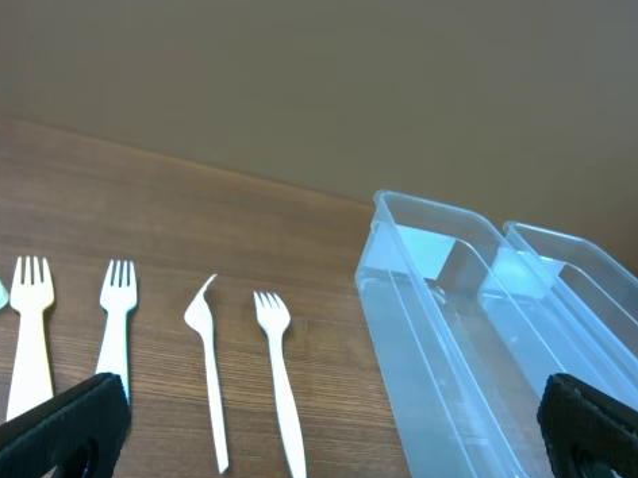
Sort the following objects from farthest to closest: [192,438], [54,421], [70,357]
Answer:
[70,357] → [192,438] → [54,421]

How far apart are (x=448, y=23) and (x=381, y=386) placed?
0.439 meters

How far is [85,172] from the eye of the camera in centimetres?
49.8

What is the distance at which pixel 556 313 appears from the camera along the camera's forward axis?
1.314ft

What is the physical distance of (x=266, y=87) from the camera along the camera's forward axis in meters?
0.562

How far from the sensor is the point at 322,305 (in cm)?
41.8

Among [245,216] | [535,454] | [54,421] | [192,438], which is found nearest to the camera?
[54,421]

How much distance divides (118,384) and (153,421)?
0.202 meters

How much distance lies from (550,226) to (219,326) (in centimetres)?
58.3

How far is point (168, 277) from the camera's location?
0.389 metres

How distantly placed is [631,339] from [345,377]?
0.312m

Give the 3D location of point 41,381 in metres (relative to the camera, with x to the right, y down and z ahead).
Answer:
(-0.167, 0.086, 0.268)

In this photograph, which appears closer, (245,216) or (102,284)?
(102,284)

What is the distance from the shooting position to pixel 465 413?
0.777ft

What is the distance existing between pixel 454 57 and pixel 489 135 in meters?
0.125

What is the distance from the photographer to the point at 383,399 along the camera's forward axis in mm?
340

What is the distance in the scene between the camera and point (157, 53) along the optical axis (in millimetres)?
535

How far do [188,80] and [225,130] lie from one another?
75 millimetres

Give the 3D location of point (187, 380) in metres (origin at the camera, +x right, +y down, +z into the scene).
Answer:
(-0.090, 0.097, 0.303)

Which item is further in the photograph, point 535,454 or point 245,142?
point 245,142

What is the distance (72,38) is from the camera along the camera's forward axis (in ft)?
1.713

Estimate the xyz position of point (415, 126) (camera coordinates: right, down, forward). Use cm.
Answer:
(13.4, -15.6, 60.1)

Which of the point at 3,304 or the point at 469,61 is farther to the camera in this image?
the point at 469,61
